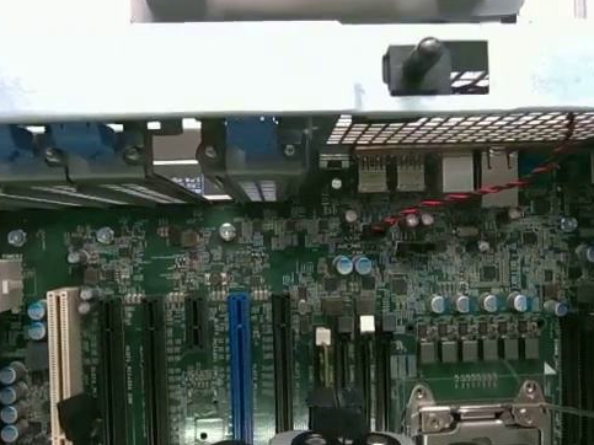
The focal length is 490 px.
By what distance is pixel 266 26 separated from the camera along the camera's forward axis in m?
0.087

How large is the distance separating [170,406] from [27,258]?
0.099 m

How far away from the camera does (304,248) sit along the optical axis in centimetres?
23.7

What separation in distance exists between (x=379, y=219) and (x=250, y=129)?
134mm

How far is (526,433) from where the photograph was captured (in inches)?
9.18

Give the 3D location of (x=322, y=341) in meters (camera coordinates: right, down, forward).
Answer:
(0.012, 0.053, 0.216)

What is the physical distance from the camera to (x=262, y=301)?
23.6 cm

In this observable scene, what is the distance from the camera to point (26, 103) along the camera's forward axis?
8.6 centimetres

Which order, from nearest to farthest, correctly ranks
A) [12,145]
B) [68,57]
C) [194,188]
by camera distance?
[68,57], [12,145], [194,188]

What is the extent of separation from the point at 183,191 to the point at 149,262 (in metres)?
0.071

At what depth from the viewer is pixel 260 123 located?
4.53 inches

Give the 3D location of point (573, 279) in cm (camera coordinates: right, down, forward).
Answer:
(14.0, 2.9, 24.2)

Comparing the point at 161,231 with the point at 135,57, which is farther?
the point at 161,231

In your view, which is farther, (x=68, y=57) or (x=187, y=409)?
(x=187, y=409)

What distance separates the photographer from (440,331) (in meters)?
0.237

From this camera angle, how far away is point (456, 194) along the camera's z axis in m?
0.215

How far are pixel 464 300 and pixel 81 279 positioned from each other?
0.606 ft
